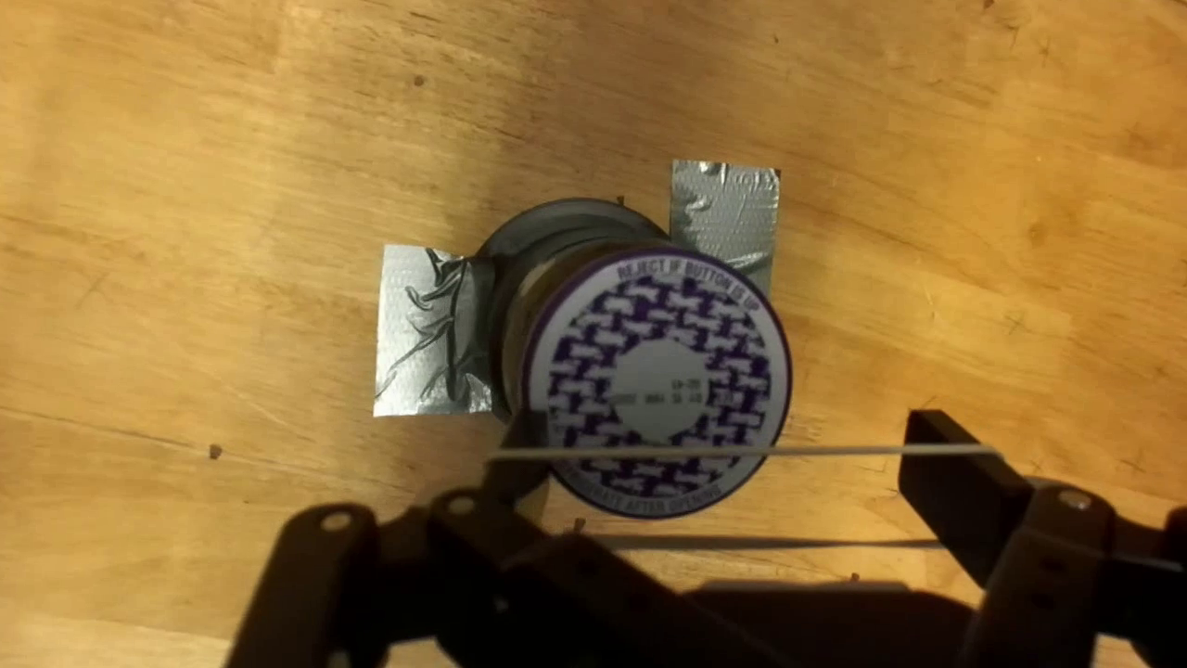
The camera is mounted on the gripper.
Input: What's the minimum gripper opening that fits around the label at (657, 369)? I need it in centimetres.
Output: Roughly 5.9 cm
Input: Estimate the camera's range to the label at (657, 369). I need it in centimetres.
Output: Roughly 15.7 cm
